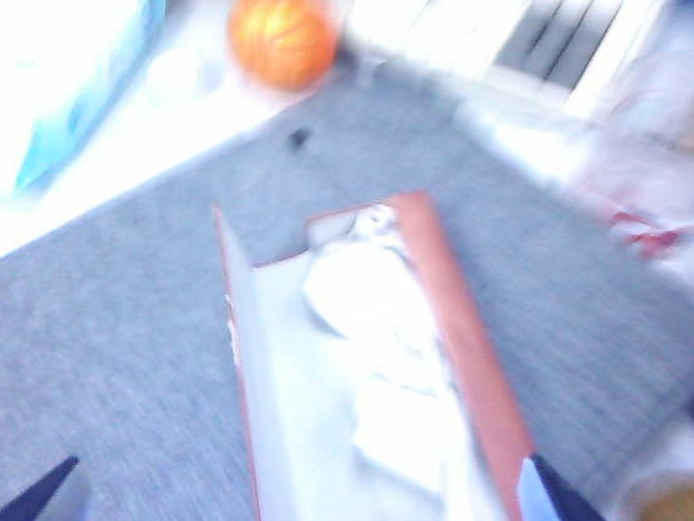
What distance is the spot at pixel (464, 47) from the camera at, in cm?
37.9 centimeters.
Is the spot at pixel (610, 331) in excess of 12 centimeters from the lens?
Yep.
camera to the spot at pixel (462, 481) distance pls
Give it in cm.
22.3 centimeters.
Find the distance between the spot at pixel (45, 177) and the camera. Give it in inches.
15.1 inches.
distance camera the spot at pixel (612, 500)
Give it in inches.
9.2 inches.
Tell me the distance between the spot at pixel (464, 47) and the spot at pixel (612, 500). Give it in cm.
28.5 centimeters.
